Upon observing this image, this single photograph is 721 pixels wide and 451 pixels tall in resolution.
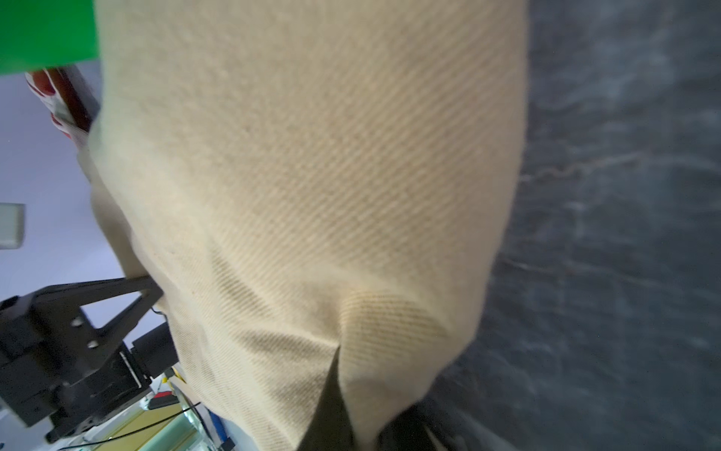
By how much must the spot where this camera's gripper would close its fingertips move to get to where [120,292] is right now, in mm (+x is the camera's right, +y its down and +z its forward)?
(-215, 8, 132)

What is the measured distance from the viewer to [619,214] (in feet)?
0.133

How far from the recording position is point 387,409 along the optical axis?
0.063m

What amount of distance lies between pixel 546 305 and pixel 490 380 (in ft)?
0.096

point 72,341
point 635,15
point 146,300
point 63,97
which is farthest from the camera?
point 63,97

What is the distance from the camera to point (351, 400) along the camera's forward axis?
0.208ft

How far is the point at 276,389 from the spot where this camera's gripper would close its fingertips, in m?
0.049

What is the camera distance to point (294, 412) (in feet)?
0.375

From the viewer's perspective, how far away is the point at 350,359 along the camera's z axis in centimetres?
6.7

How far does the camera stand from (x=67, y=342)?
19.7cm

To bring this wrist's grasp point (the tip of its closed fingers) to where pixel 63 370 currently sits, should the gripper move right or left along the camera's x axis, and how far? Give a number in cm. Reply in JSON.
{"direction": "left", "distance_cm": 23.4}

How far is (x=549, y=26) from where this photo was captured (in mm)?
38

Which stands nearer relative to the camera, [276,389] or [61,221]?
[276,389]

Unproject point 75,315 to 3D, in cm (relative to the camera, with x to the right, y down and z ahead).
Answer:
(-22.8, 7.0, 20.3)

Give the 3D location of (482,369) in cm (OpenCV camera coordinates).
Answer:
(3.4, 3.8, 7.0)

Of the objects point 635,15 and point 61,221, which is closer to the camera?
point 635,15

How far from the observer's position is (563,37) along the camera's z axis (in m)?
0.037

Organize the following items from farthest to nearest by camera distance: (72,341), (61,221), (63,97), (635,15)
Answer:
(61,221), (63,97), (72,341), (635,15)

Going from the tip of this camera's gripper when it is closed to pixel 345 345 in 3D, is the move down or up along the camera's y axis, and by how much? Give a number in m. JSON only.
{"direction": "up", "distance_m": 0.019}

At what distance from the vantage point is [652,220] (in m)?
0.038

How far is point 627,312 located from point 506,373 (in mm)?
32

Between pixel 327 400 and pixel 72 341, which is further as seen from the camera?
pixel 72 341

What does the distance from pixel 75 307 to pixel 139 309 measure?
41 millimetres

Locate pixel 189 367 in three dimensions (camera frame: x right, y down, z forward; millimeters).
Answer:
(-153, 122, 228)

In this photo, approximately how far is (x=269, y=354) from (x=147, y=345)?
1.314ft

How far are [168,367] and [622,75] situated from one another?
1.740ft

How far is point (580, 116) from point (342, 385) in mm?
73
